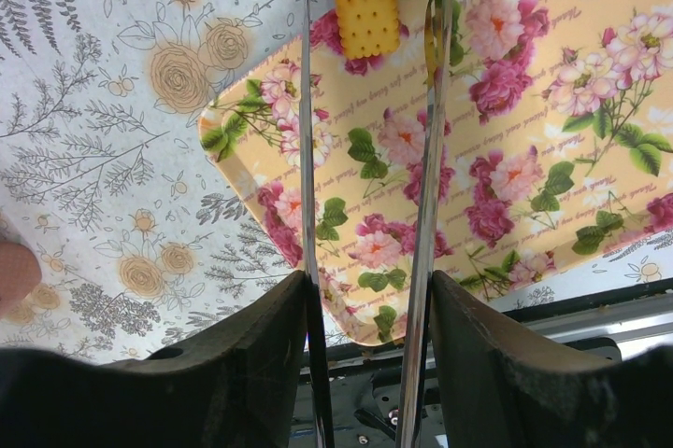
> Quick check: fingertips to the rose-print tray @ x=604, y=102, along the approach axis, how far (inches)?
5.0
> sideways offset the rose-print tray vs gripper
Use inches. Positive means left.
-5.5
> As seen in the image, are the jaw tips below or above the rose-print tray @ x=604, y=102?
below
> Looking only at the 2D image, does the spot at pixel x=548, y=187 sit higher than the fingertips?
yes
